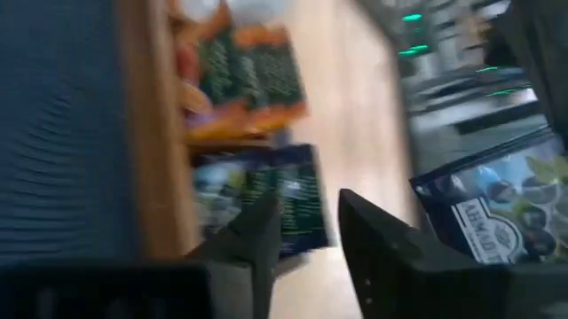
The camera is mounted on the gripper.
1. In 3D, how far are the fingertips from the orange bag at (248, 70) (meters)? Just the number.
0.112
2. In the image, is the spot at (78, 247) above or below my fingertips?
below
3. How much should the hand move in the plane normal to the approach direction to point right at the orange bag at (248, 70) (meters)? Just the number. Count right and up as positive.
(-0.034, 0.045)
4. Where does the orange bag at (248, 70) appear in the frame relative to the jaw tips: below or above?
above
